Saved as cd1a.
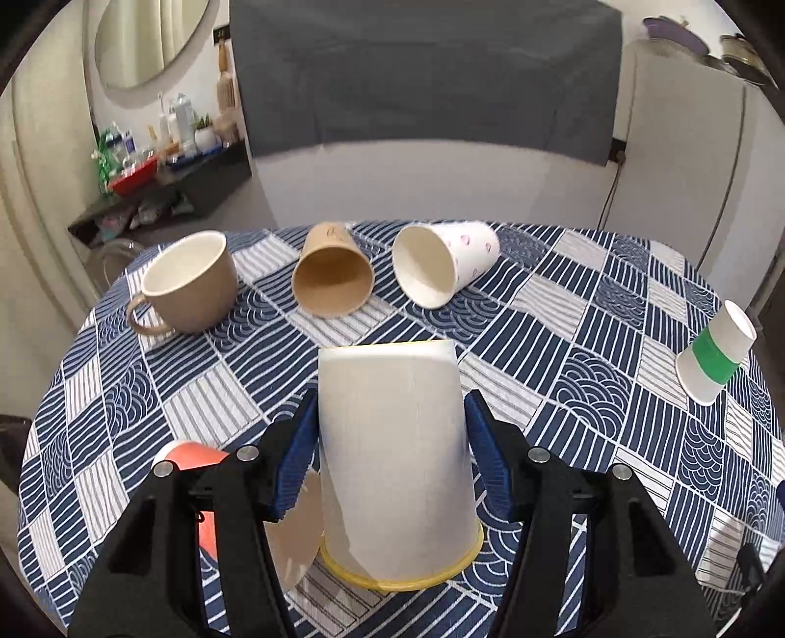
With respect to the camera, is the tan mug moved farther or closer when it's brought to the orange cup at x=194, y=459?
Closer.

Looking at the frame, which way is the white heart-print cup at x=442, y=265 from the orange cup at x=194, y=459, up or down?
Up.

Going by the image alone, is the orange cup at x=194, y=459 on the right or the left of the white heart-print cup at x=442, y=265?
Left.

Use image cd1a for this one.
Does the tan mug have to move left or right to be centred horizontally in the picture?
Right.

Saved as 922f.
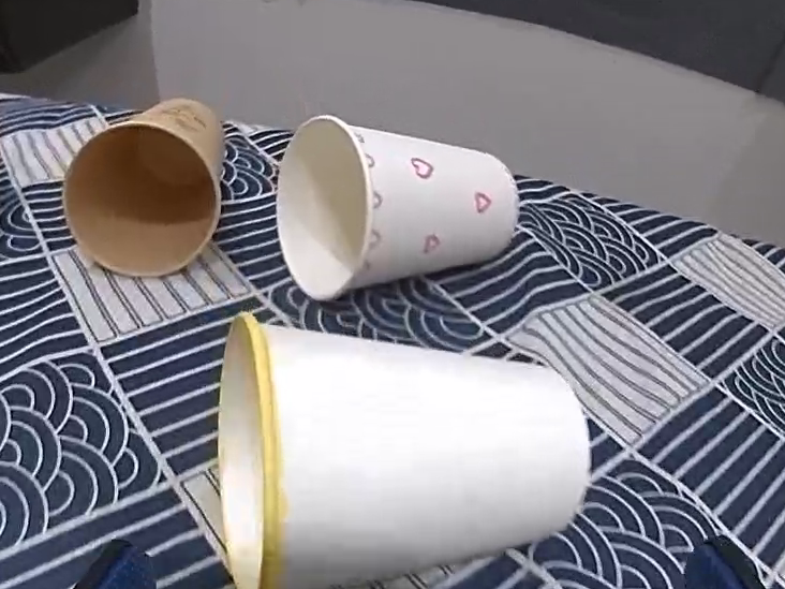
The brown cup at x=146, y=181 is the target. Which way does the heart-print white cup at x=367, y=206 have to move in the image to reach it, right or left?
Left.

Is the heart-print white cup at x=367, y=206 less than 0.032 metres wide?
No.

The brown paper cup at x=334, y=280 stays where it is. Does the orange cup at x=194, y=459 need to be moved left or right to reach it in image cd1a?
Right.

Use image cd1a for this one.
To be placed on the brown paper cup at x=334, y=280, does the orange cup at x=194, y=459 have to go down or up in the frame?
Up.

